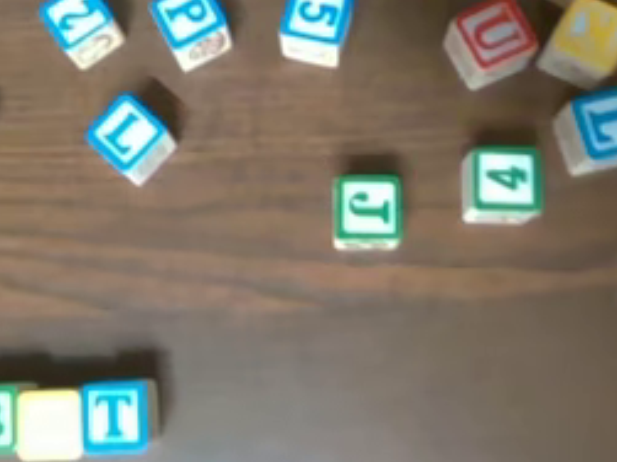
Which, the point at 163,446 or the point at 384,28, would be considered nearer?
the point at 163,446

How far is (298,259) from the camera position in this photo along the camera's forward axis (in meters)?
0.401

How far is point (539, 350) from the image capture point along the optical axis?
39.2 cm

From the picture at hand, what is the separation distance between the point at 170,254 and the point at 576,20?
0.738 feet

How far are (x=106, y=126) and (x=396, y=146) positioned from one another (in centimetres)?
14.5

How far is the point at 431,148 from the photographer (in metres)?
0.408

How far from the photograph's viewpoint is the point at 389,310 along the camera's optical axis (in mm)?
396

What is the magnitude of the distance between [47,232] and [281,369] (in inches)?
5.51

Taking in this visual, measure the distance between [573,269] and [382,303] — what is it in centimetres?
9.2

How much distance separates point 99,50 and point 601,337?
0.286m

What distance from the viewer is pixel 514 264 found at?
0.398 meters

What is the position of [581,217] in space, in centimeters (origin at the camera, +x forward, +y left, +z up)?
(40.2, -13.0, 0.7)

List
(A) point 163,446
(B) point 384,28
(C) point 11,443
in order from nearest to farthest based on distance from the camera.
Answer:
(C) point 11,443
(A) point 163,446
(B) point 384,28

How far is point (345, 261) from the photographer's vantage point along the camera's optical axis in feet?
1.312

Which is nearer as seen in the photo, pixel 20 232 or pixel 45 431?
pixel 45 431

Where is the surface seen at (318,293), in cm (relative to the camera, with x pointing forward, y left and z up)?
(39.8, -0.4, -3.1)

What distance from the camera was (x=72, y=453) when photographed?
35.8 centimetres

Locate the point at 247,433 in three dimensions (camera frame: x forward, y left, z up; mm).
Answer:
(388, 30, -98)

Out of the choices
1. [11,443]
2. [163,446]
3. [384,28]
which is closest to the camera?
[11,443]

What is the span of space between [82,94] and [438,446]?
9.97 inches

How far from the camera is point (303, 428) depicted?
387 millimetres

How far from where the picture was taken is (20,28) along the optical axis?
1.392ft

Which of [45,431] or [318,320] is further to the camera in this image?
[318,320]
